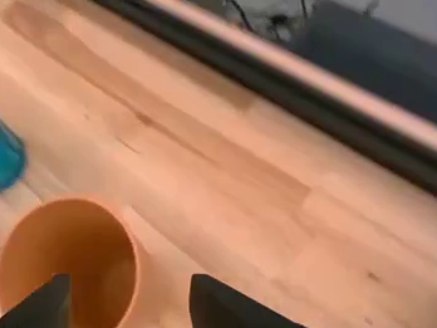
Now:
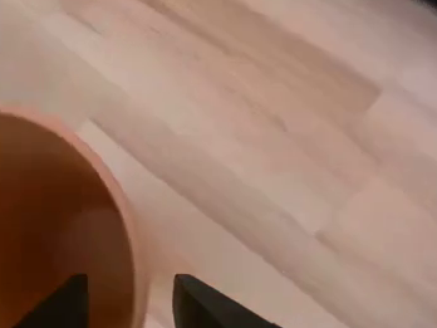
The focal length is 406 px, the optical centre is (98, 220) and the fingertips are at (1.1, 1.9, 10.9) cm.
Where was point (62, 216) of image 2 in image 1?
[109, 265]
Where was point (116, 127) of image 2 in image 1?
[146, 211]
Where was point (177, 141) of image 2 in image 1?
[186, 221]
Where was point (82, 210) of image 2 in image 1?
[118, 262]
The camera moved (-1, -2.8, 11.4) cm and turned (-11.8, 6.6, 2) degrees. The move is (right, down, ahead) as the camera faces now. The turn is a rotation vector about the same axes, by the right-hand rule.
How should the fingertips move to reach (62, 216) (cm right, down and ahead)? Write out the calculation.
Match in image 1: (109, 265)
Lens distortion: small
Without the rotation = (109, 265) rotated by (11.8, -6.6, -2) degrees = (62, 181)
Parallax in y = 181 − 216 = -35 px
Pixels from centre = 181 − 220 = -39 px
Depth = (focal length × move down − pixels from centre × move ahead) ÷ parallax = (406 × (-2.8) − (-39) × 11.4) ÷ (-35) = (-1136.8 − (-444.6)) ÷ (-35) = -692.2 ÷ (-35) = 19.8 cm
Right of the camera = (x − centre x) × depth ÷ focal length = (62 − 98) × 19.8 ÷ 406 = -1.8 cm
Down from the camera = (y − centre y) × depth ÷ focal length = (216 − 220) × 19.8 ÷ 406 = -0.2 cm
Offset = (right, down, depth) − fingertips = (-1.8, -0.2, 19.8) − (1.1, 1.9, 10.9) = (-2.9, -2.1, 8.9) cm
Between the fingers? no
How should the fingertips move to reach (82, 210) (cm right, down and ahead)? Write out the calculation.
Match in image 1: (118, 262)
Lens distortion: small
Without the rotation = (118, 262) rotated by (11.8, -6.6, -2) degrees = (71, 178)
Parallax in y = 178 − 210 = -32 px
Pixels from centre = 178 − 220 = -42 px
Depth = (focal length × move down − pixels from centre × move ahead) ÷ parallax = (406 × (-2.8) − (-42) × 11.4) ÷ (-32) = (-1136.8 − (-478.8)) ÷ (-32) = -658 ÷ (-32) = 20.6 cm
Right of the camera = (x − centre x) × depth ÷ focal length = (82 − 98) × 20.6 ÷ 406 = -0.8 cm
Down from the camera = (y − centre y) × depth ÷ focal length = (210 − 220) × 20.6 ÷ 406 = -0.5 cm
Offset = (right, down, depth) − fingertips = (-0.8, -0.5, 20.6) − (1.1, 1.9, 10.9) = (-1.9, -2.4, 9.7) cm
Between the fingers? no
